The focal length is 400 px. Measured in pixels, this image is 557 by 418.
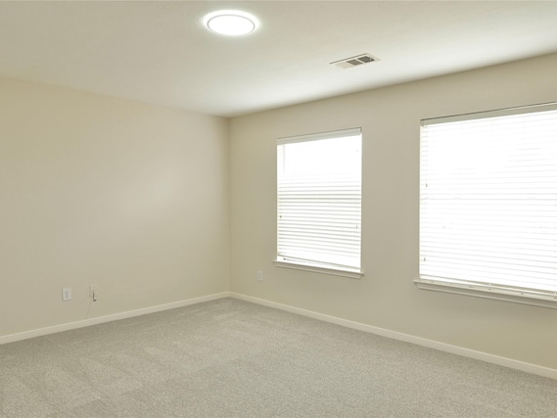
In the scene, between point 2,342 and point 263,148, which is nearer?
point 2,342

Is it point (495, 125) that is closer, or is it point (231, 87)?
point (495, 125)

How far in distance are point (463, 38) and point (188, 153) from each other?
3.39 metres

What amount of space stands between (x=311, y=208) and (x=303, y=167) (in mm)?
478

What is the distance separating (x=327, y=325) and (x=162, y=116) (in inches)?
120

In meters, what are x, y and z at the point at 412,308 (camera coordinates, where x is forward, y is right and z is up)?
(3.73, 1.25, -0.93)

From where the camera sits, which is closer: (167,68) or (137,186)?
(167,68)

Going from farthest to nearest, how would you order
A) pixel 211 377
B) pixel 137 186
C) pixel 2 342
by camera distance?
pixel 137 186 > pixel 2 342 > pixel 211 377

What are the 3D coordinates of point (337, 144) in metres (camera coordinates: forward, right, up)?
(4.32, 0.63, 0.70)

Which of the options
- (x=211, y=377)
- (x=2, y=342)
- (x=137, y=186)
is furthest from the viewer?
(x=137, y=186)

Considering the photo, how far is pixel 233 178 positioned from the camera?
5.48 m

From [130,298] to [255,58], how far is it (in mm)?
3028

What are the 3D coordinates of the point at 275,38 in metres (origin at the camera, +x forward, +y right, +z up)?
(2.72, -0.02, 1.15)

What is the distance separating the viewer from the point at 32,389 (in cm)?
278

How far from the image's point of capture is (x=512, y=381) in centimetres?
293

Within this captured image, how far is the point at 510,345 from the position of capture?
10.4 ft

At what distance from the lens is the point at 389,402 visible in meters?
2.62

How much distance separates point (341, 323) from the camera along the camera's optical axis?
14.0ft

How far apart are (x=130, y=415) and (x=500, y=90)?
11.6 feet

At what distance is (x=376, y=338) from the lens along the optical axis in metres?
3.86

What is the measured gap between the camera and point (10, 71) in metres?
3.48

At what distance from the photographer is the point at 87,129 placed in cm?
418

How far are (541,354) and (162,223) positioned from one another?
3.96 metres
